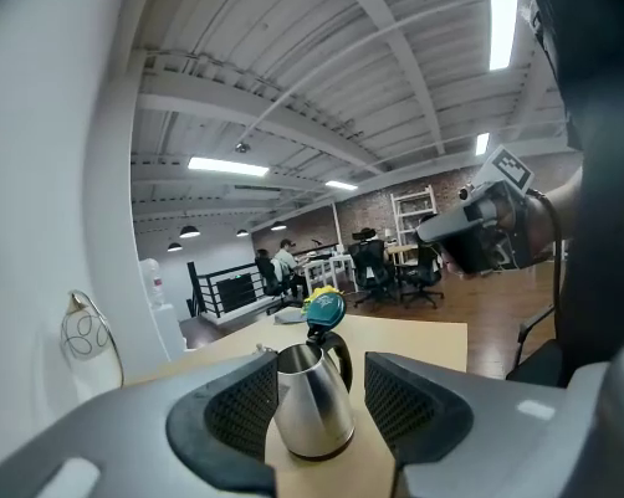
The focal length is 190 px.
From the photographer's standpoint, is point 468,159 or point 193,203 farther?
point 193,203

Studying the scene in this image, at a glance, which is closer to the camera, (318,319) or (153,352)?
(318,319)

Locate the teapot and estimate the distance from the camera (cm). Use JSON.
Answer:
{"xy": [313, 399], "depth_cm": 23.3}

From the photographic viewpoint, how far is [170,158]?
2.543 m

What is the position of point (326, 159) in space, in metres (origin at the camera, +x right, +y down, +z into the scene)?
(0.311, -2.028, 4.062)

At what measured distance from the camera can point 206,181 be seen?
3.347 meters

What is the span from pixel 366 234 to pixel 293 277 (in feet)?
5.467

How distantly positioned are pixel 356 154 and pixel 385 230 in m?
2.292

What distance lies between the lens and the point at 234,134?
2509 mm

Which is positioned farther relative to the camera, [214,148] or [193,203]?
[193,203]

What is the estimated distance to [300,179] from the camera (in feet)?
16.214

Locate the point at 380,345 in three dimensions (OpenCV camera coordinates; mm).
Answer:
(240, 334, 574)

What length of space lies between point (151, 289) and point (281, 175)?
3.899 m

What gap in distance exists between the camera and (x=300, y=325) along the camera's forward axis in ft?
2.847

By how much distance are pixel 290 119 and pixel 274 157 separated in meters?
1.412

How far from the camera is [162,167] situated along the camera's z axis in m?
2.655

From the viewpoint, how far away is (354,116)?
2606mm

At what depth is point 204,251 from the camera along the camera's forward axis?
5545 mm
